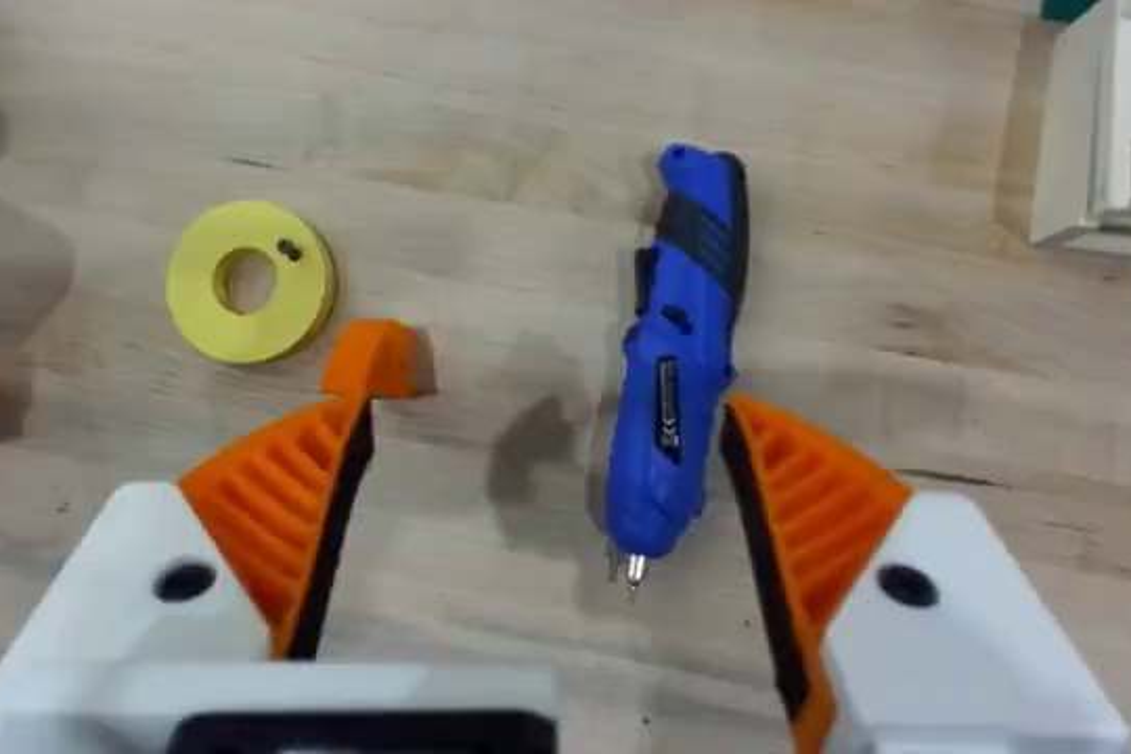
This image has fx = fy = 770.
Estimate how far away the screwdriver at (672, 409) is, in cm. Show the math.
Real span ≈ 20.0 cm
Opposite edges: (654, 558), (704, 148)
Span in the image = √((704 - 654)² + (558 - 148)²) = 413 px
Distance from the camera = focal length · real span / span in the image = 770 · 20.0 / 413 = 37.3 cm
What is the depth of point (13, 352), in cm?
43.7
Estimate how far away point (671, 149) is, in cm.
38.3
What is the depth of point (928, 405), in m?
0.39
